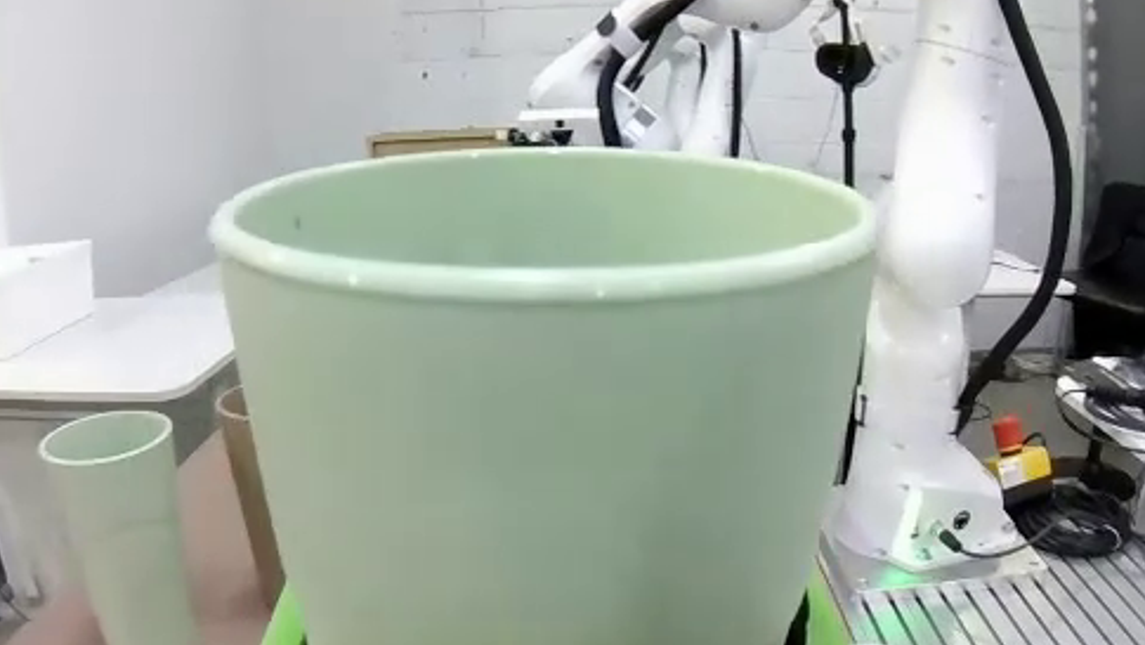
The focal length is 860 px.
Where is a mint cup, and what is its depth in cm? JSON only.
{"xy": [546, 376], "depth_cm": 6.8}
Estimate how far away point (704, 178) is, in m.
0.121
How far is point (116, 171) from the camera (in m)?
2.347
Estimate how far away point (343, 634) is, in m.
0.091
